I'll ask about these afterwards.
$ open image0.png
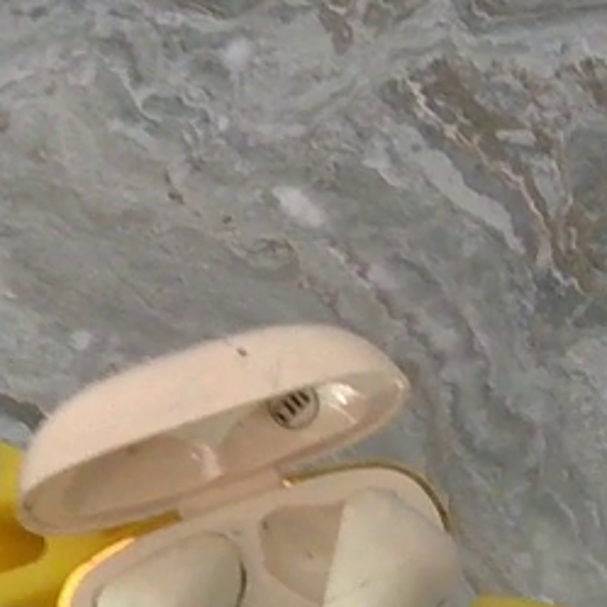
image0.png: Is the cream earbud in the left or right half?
right
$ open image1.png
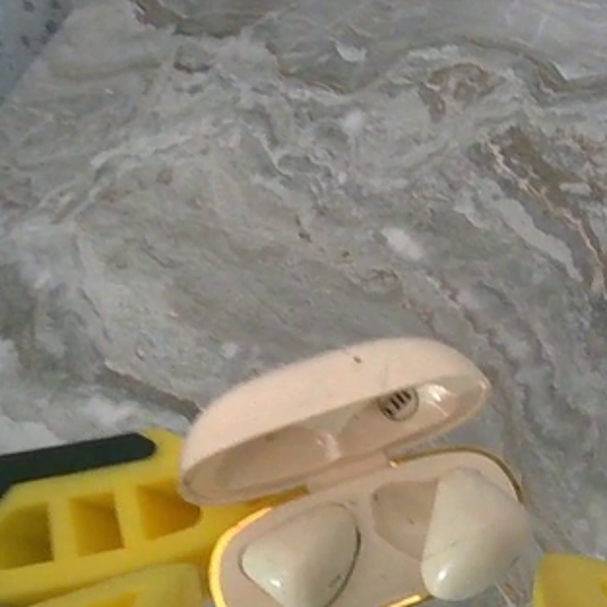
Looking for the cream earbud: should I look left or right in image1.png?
right
